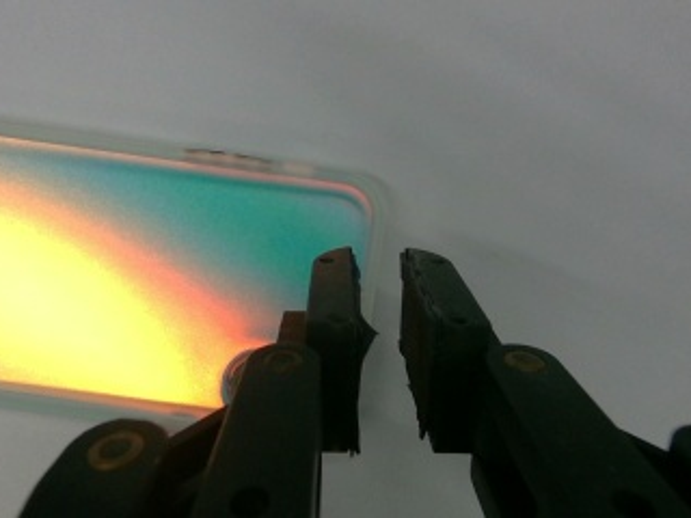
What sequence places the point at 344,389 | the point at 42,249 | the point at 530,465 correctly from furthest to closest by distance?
1. the point at 42,249
2. the point at 344,389
3. the point at 530,465

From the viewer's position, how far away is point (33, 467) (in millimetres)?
127

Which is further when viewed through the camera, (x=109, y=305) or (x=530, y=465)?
(x=109, y=305)

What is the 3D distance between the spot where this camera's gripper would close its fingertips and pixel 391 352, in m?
0.027

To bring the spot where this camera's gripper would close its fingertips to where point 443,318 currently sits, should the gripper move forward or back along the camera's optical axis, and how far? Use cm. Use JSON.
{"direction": "back", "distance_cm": 4.0}

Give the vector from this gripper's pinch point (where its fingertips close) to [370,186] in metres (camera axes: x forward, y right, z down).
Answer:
(0.017, 0.000, -0.026)

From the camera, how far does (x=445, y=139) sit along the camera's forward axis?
0.428 ft

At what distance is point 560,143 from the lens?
0.432ft

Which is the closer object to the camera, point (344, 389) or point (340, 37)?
point (344, 389)

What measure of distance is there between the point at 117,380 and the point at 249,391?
0.082 metres

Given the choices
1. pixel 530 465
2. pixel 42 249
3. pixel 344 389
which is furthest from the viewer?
pixel 42 249

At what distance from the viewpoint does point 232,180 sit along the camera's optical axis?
0.128 meters

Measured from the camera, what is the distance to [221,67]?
0.420 ft

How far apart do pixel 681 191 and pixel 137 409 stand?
0.164 metres

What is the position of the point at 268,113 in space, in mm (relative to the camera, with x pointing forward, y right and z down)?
(129, -21, -40)

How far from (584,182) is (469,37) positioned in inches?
2.03

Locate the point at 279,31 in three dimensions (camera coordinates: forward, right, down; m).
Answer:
(0.128, -0.018, -0.063)

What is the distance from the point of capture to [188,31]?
0.418 ft

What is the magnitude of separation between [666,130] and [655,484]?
4.73 inches

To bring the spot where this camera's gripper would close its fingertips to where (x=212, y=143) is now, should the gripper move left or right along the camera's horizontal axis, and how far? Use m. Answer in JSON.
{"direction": "left", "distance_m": 0.043}

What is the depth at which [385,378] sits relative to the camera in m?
0.130

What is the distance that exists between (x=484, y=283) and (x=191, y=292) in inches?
3.20

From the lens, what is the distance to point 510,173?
0.430ft

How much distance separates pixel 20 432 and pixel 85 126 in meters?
0.086

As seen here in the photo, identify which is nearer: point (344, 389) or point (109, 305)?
point (344, 389)

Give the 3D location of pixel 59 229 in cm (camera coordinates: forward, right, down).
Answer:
(12.7, -7.8, -0.8)

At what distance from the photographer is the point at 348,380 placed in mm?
75
